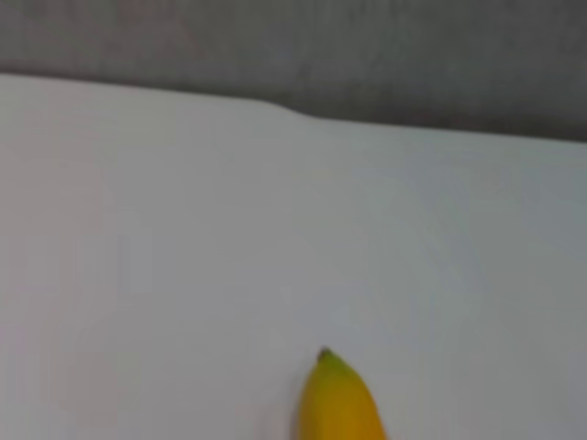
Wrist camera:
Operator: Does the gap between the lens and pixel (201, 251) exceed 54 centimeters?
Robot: No.
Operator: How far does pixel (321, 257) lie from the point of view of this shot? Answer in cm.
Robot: Roughly 32.3 centimeters.
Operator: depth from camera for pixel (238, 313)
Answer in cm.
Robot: Roughly 28.3 centimeters.
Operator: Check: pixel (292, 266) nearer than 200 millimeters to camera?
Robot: No.
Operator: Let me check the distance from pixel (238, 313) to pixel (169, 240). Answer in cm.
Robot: Roughly 5.9 centimeters.
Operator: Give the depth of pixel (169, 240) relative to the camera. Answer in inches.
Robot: Roughly 12.1 inches.
